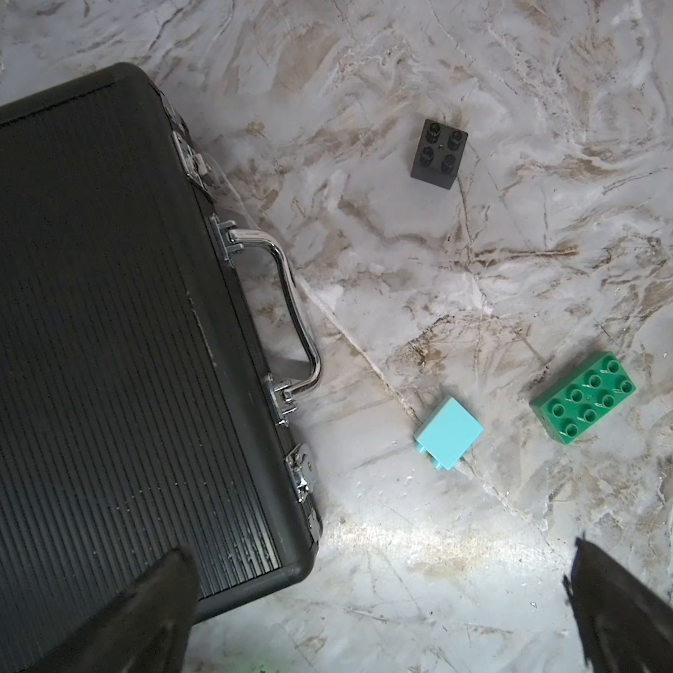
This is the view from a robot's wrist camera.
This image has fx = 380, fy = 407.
**Question:** How far should the jaws open to grab the light blue brick, in metres? No need to be exact.
**Answer:** 0.04 meters

**Question:** distance camera the black case @ (x=77, y=405)
Measure in metres. No need to be exact.
**Answer:** 0.21 meters

**Question:** How far is the black case @ (x=77, y=405) away from the light blue brick @ (x=451, y=431), in metres? No need to be exact.
**Answer:** 0.23 meters

